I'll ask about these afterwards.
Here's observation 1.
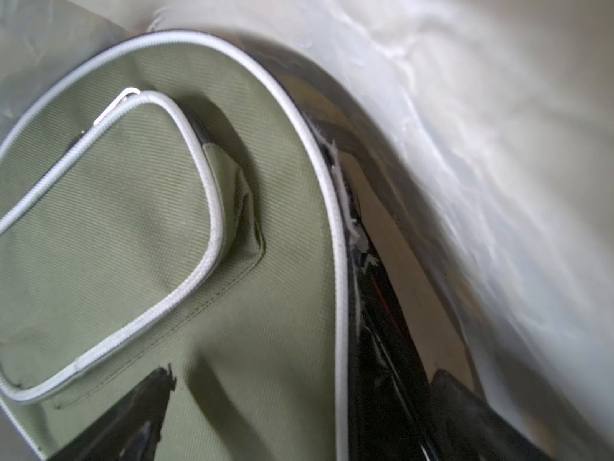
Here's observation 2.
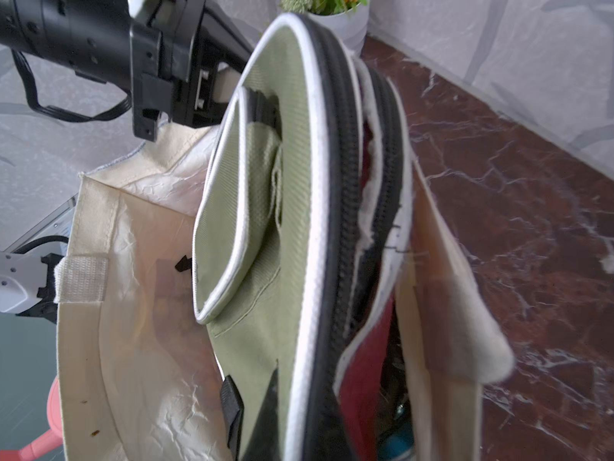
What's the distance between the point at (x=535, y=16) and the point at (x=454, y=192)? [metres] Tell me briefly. Best guess: 0.244 m.
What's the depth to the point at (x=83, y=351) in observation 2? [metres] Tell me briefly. Estimated at 0.207 m.
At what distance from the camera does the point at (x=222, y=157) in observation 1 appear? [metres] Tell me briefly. Depth: 0.096 m.
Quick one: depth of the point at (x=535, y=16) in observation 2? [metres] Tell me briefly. The point at (x=535, y=16) in observation 2 sits about 0.380 m away.
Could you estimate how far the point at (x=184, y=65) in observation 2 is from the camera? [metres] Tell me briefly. Looks like 0.141 m.
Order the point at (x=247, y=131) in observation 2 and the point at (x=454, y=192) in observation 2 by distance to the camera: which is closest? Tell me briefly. Pretty sure it's the point at (x=247, y=131) in observation 2.
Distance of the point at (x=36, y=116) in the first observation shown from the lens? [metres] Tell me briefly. The depth is 0.119 m.
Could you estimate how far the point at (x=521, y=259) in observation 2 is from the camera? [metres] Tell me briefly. I'd estimate 0.377 m.
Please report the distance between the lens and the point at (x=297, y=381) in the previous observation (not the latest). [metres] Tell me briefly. The camera is 0.089 m from the point at (x=297, y=381) in the previous observation (not the latest).
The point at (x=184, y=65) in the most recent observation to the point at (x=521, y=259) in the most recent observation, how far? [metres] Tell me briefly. That's roughly 0.455 m.
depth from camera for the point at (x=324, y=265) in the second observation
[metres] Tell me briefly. Close to 0.062 m.
